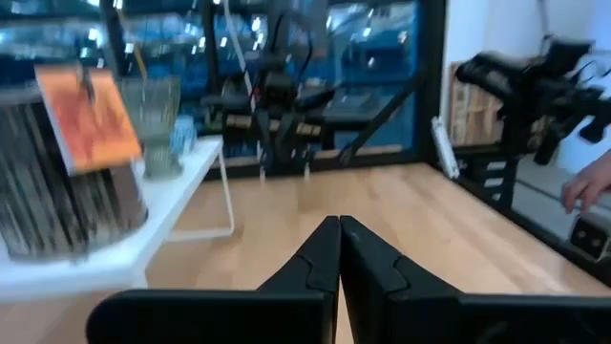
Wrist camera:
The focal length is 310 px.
For this image, determine the depth of pixel (139, 128). Use inches. Answer in JSON.
=> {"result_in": 11.2}
Which is nearer to the camera, would you say: pixel (426, 60) or pixel (26, 98)? Answer in JSON.
=> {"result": "pixel (26, 98)"}
Tell me the distance from the viewpoint to pixel (161, 118). Use inches. Answer in JSON.
=> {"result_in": 11.4}
